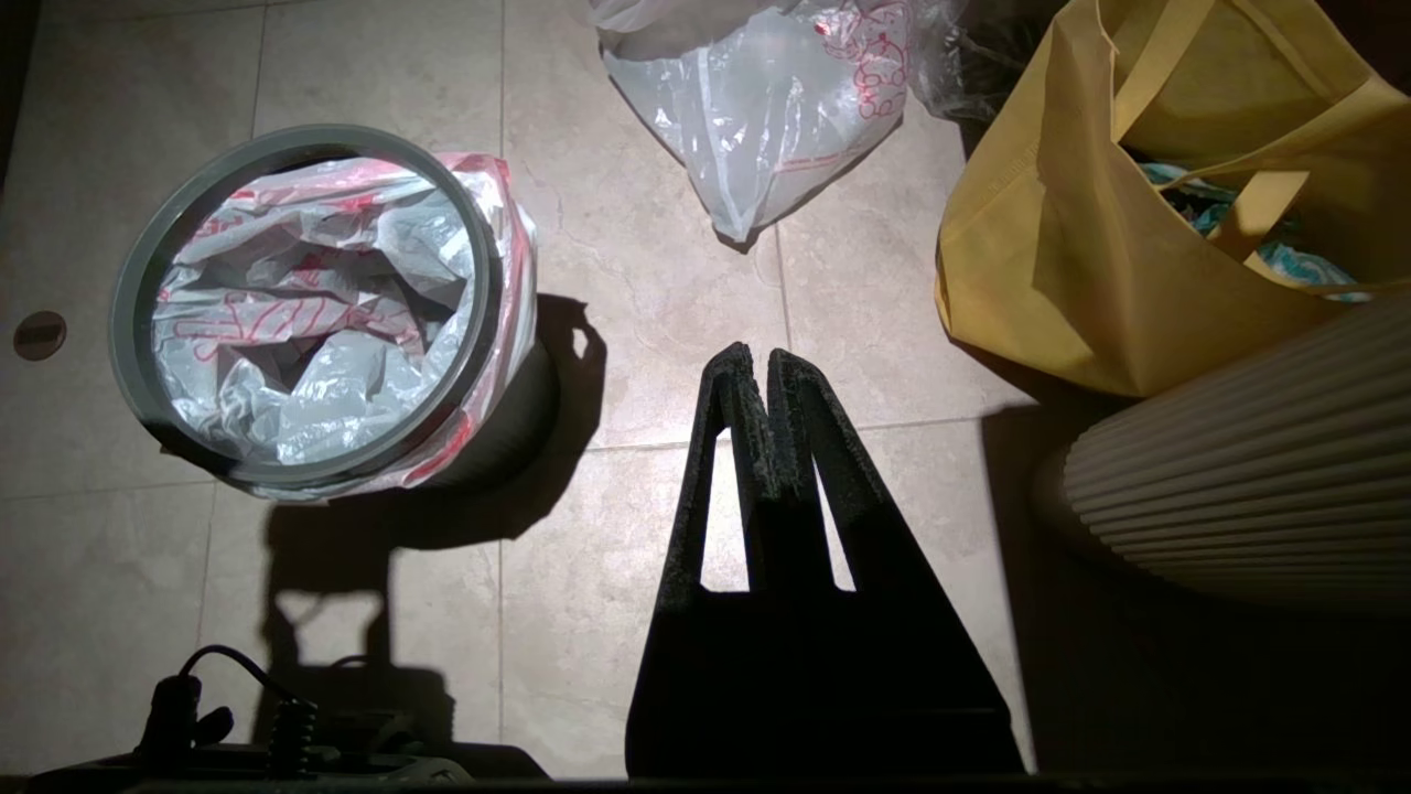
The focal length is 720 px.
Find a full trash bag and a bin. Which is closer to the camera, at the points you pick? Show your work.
Full trash bag: pixel (761, 100), depth ≈ 68.0 cm
Bin: pixel (149, 236), depth ≈ 49.0 cm
Compare the depths: 49.0 < 68.0
Closer to the camera: bin
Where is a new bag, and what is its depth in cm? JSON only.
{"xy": [321, 321], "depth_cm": 51.8}
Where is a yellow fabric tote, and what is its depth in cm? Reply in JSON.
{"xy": [1058, 243], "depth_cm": 55.6}
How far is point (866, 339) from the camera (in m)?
0.716
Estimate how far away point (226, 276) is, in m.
0.500
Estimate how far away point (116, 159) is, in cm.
82.3
